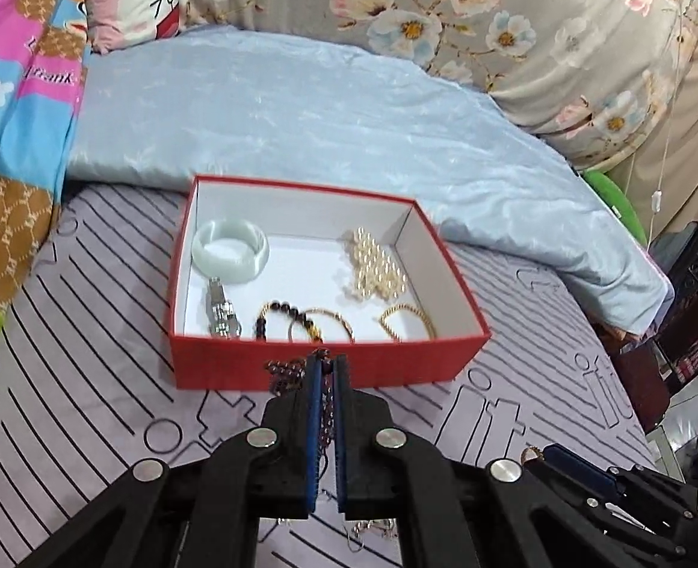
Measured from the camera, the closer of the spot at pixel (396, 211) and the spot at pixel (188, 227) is the spot at pixel (188, 227).
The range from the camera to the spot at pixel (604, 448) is 0.30 metres.
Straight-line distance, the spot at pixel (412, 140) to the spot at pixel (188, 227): 0.47 metres.
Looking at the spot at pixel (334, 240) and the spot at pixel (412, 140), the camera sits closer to the spot at pixel (334, 240).
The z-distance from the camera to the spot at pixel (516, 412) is 0.31 metres.
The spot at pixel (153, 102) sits 0.44 metres from the camera.
